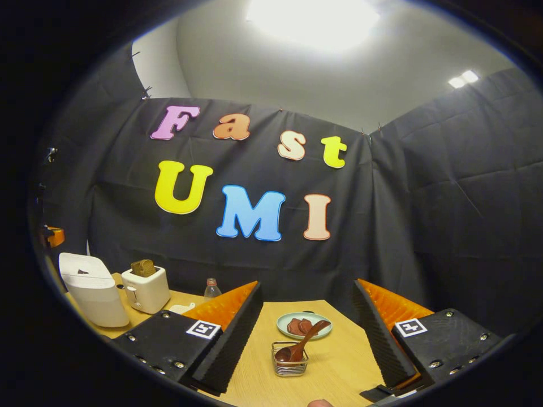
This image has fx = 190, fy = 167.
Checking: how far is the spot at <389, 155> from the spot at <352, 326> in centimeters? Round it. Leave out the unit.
120

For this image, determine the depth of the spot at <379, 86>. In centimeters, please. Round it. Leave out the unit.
144

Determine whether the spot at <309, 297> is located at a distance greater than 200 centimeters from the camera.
No.

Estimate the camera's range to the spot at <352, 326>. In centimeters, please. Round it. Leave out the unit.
49

